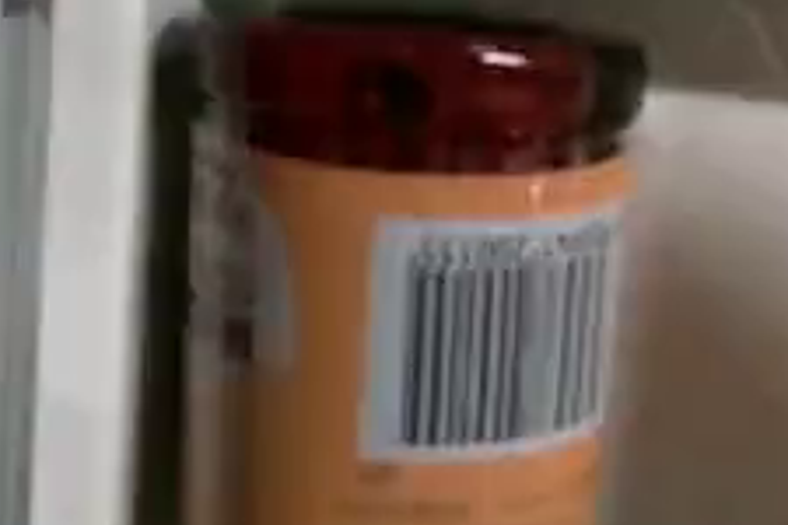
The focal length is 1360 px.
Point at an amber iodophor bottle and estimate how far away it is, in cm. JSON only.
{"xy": [411, 180], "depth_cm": 11.1}
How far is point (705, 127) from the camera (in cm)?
15.1
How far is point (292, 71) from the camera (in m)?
0.112
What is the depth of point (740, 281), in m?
0.155
